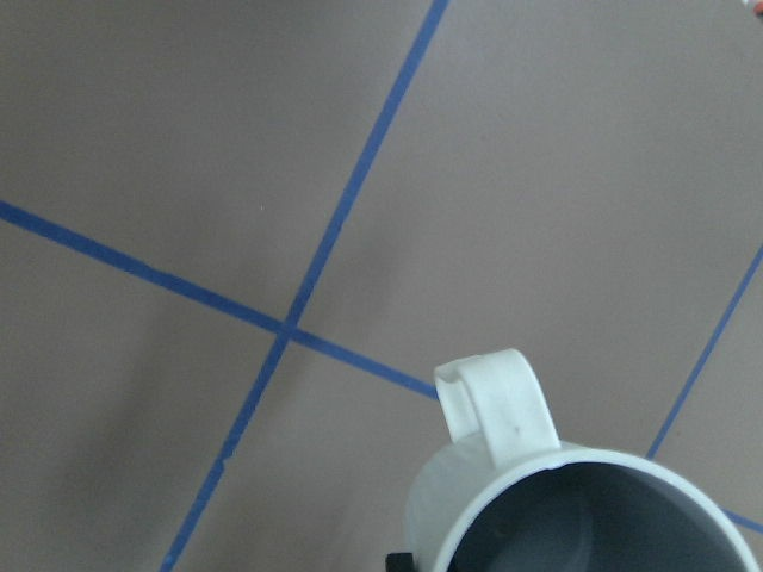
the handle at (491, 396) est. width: 3.3 centimeters.
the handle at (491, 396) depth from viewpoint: 16.6 centimeters.
